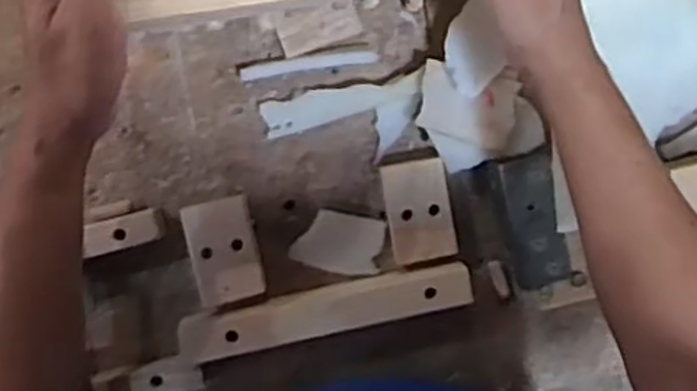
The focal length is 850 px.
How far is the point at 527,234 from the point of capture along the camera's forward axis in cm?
63.0

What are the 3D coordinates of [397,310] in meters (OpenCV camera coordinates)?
(0.038, 0.086, 0.643)

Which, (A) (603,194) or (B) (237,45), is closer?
(A) (603,194)

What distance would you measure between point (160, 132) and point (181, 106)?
2.6 centimetres

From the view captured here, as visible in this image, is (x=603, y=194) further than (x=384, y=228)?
No

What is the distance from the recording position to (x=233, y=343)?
0.645m

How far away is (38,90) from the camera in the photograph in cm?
47.9

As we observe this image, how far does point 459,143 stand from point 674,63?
0.181 meters

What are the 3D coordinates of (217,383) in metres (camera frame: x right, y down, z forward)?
(-0.104, 0.149, 0.693)

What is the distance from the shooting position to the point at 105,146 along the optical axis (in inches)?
26.25

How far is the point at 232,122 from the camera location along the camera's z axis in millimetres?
673

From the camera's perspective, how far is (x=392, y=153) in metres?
0.670

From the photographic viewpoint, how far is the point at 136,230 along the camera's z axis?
0.651m

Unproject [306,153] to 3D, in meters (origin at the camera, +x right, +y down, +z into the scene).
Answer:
(-0.033, -0.034, 0.675)

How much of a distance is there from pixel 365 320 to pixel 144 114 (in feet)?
0.769

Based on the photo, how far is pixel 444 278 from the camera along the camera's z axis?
0.647m

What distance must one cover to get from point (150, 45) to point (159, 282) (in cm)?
18.7

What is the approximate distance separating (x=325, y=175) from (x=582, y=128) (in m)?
0.247

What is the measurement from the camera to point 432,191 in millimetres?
655

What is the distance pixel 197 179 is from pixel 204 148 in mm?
25

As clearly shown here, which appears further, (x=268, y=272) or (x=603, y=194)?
(x=268, y=272)
